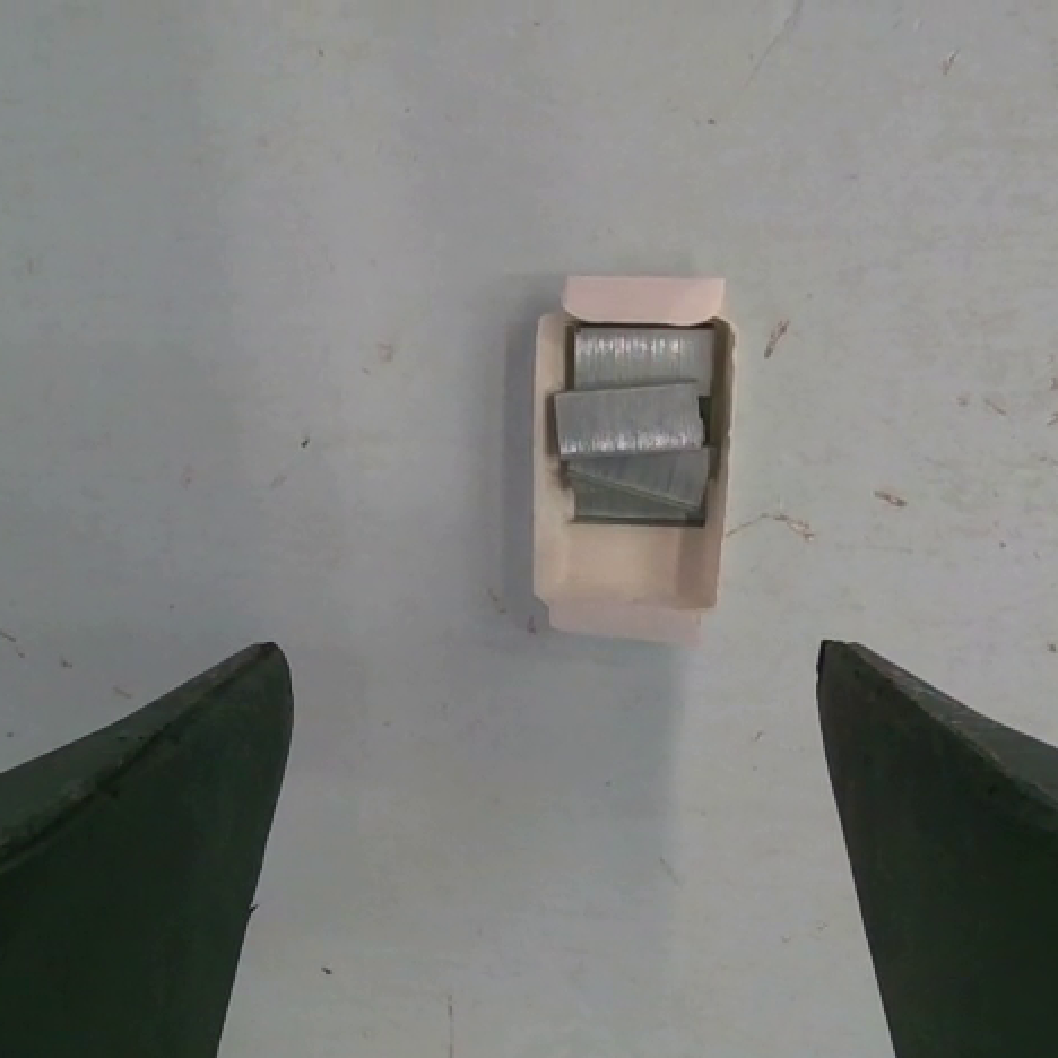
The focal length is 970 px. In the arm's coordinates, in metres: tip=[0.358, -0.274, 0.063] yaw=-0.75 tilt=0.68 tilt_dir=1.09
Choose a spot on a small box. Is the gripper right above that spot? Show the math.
Small box: pixel (620, 575)
Spot straight below the gripper: (600, 590)
Offset right in the image ≈ 0.003 m
Offset up in the image ≈ 0.001 m
Image right, in the arm's axes = (cos(yaw), sin(yaw)) = (cos(-0.75), sin(-0.75)) = (0.732, -0.682)
Image up, in the arm's axes = (-sin(yaw), cos(yaw)) = (0.682, 0.732)
Move = offset right * image right + offset up * image up = 0.003 * (0.732, -0.682) + 0.001 * (0.682, 0.732) = (0.003, -0.001) m
Goal = tip + move = (0.358, -0.274) + (0.003, -0.001) = (0.361, -0.275) m
Distance to move = sqrt(0.003^2 + (-0.001)^2) = 0.003 m
Lined up (within 0.02 m)? 0.003 < 0.02, so yes
